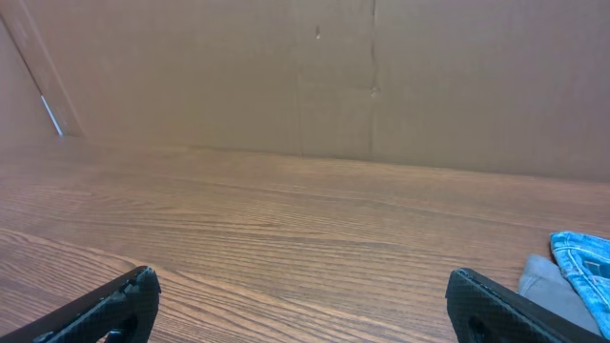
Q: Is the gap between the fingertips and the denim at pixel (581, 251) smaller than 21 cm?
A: Nope.
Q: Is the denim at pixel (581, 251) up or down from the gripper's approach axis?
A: Down.
